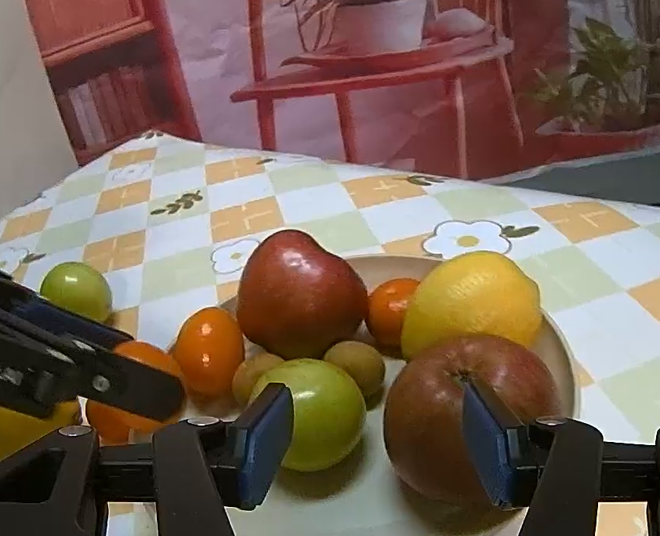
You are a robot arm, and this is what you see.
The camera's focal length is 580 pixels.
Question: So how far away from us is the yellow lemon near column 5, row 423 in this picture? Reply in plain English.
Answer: Estimated at 240 millimeters.

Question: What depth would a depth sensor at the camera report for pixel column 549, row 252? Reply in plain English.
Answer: It's 340 millimeters away.

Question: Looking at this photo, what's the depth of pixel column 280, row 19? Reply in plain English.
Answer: Depth: 814 millimeters.

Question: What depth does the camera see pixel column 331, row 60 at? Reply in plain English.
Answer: 860 millimeters or so.

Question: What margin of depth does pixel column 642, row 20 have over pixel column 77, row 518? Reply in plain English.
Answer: I'd say 811 millimeters.

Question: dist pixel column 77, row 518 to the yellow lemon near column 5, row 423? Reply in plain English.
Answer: That's roughly 216 millimeters.

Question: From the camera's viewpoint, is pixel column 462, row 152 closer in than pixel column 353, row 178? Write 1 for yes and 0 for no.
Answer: 0

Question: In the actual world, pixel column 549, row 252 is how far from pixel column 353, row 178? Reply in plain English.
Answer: ~188 millimeters

